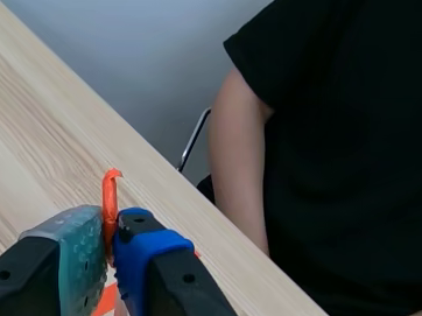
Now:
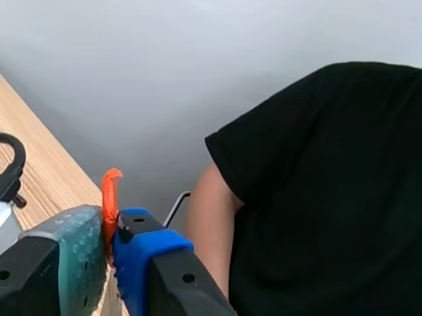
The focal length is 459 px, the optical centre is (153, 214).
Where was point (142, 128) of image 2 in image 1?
[155, 41]
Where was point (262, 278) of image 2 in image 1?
[303, 191]
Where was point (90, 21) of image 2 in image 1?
out of view
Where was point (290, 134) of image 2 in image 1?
[328, 16]
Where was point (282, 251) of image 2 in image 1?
[325, 157]
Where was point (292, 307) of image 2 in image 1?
[339, 220]
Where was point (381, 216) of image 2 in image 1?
out of view
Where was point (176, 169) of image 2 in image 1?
[197, 86]
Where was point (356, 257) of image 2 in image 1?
[414, 154]
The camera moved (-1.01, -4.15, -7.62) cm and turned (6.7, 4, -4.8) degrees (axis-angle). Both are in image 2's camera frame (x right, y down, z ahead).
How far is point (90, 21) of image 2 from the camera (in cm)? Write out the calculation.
In image 1: out of view, so can't triangulate
Estimated depth ≈ 79.3 cm
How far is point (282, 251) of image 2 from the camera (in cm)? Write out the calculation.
In image 1: (325, 157)
Lens distortion: small
With the camera's turn undone = (325, 157) rotated by (-6.7, -4, 4.8) degrees = (290, 224)
Disparity in y = 224 − 251 = -27 px
Pixels from centre = 224 − 214 = 10 px
Depth = (focal length × move down − pixels from centre × move ahead) / disparity = (459 × (-4.15) − 10 × (-7.62)) / (-27) = (-1904.85 − (-76.2)) / (-27) = -1828.65 / (-27) = 67.7 cm
